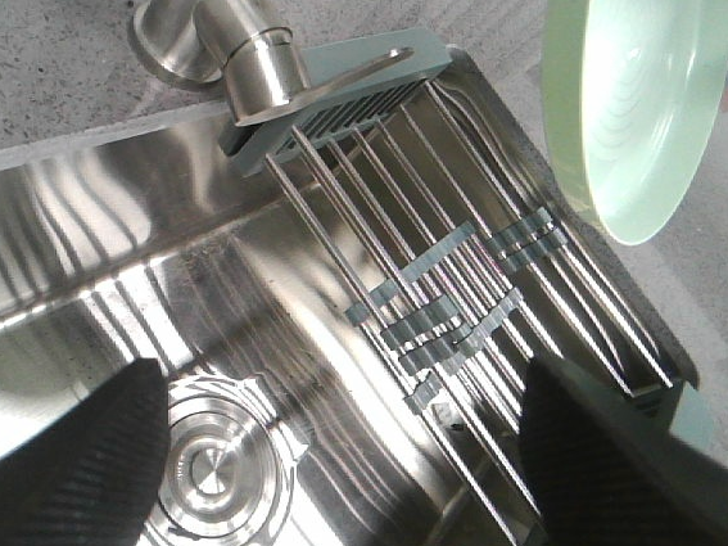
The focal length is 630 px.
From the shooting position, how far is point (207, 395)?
0.48 meters

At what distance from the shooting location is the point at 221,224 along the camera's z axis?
0.54m

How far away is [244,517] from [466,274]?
255 millimetres

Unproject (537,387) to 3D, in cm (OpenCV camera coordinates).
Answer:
(3.0, 2.0, 11.4)

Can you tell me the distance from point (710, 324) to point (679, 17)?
0.38 m

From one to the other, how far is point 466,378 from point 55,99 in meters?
0.33

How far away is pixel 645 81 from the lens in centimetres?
30.6

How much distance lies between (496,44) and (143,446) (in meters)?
0.57

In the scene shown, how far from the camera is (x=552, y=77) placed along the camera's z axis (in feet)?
0.70

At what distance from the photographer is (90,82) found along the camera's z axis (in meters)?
0.29

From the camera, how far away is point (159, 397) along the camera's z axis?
11.1 centimetres

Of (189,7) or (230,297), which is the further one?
(230,297)

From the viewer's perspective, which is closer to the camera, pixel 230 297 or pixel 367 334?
pixel 367 334

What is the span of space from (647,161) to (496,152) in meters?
0.22

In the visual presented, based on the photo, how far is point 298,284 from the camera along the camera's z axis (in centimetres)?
57.3

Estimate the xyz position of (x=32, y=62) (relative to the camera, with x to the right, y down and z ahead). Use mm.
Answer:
(-149, -95, 281)

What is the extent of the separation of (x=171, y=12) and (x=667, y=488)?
294 mm

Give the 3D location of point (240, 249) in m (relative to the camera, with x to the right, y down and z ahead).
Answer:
(-0.107, -0.020, 0.549)

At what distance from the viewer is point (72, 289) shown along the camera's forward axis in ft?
1.45

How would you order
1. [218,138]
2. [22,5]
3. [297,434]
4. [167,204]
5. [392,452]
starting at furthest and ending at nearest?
1. [392,452]
2. [297,434]
3. [167,204]
4. [218,138]
5. [22,5]

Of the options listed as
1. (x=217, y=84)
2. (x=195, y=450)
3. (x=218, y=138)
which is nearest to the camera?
(x=217, y=84)

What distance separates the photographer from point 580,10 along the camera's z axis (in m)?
0.21

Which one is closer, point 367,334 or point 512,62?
point 367,334
